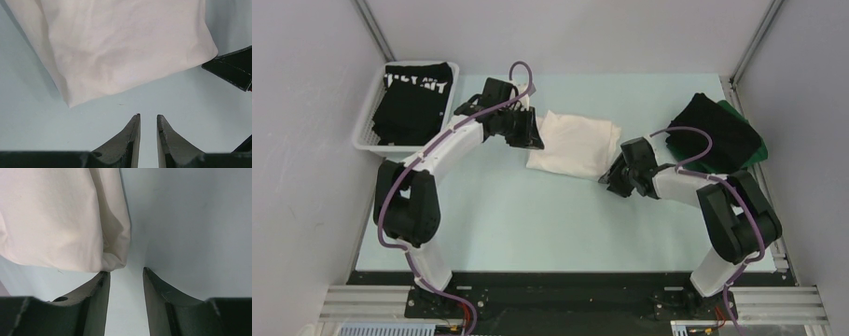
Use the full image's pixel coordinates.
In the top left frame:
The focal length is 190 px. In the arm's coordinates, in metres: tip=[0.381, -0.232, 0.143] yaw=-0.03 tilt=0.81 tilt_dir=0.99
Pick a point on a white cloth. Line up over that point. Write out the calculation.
White cloth: pixel (119, 32)
Where the gripper would land: (112, 98)
Gap right in the image ~ 0.011 m
Gap up in the image ~ 0.074 m
Image right, in the arm's axes = (cos(yaw), sin(yaw)) = (cos(-0.03), sin(-0.03)) = (1.000, -0.030)
Image up, in the arm's axes = (-sin(yaw), cos(yaw)) = (0.030, 1.000)
Move = gap right * image right + gap up * image up = 0.011 * (1.000, -0.030) + 0.074 * (0.030, 1.000) = (0.013, 0.074) m
Goal = tip + move = (0.381, -0.232) + (0.013, 0.074) = (0.394, -0.158) m
Length of the move = sqrt(0.013**2 + 0.074**2) = 0.075 m
Lined up already (within 0.02 m)? 0.075 >= 0.02, so no
